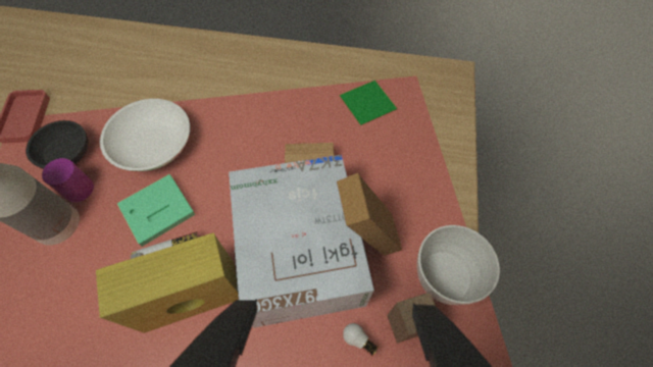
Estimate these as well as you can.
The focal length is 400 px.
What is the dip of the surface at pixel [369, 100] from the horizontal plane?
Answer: 0°
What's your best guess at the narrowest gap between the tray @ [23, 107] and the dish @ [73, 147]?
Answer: 0.016m
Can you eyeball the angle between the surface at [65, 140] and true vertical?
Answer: 89°
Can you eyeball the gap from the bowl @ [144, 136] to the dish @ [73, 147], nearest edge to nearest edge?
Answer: 0.019m
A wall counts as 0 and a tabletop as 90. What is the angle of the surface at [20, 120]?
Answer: 90°
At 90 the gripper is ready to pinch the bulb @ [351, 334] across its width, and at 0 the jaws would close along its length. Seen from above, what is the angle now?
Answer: 36°
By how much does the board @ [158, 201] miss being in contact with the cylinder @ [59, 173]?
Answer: 0.039m
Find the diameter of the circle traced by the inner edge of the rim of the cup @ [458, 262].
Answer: 0.068m
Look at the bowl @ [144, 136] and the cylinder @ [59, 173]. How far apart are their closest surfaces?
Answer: 0.027m
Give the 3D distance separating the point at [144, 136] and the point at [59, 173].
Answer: 0.099m
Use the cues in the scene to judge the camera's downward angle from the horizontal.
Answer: 62°
